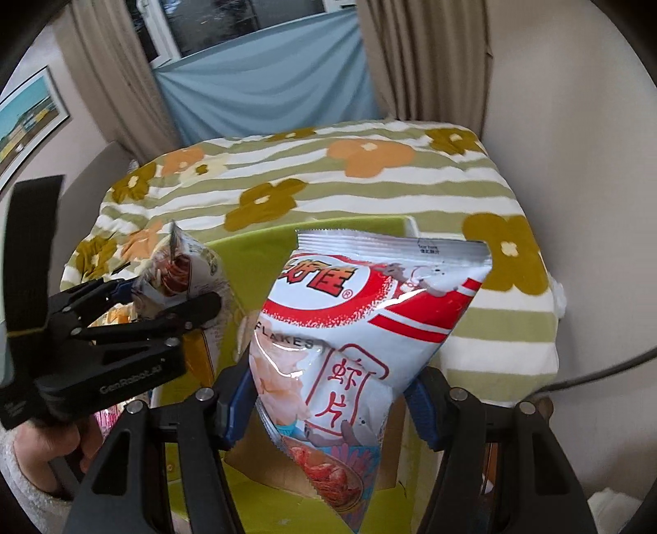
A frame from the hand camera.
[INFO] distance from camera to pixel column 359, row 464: 7.3 cm
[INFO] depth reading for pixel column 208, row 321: 17.7 cm
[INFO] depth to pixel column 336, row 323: 7.7 cm
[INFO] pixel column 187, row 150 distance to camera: 99.4 cm
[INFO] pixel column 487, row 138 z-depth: 82.3 cm
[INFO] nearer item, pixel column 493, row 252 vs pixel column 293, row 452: pixel column 293, row 452
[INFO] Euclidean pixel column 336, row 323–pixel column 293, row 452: 5.1 cm
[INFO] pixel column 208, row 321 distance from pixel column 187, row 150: 122.2 cm
